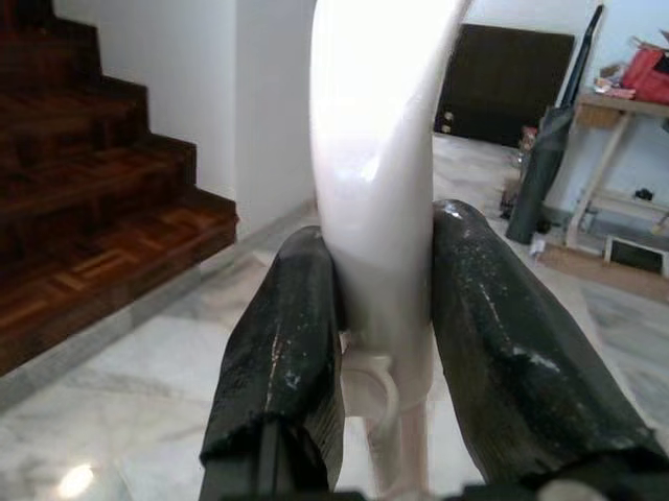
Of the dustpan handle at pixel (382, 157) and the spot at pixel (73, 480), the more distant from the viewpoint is the spot at pixel (73, 480).
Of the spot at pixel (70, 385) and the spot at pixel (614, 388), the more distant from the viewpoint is the spot at pixel (70, 385).
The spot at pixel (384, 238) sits 7.4 centimeters from the camera.
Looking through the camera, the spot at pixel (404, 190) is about 7.1 centimeters away.
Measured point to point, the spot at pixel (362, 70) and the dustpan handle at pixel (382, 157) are 1.4 centimeters apart.
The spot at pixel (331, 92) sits 7.0 centimeters from the camera.
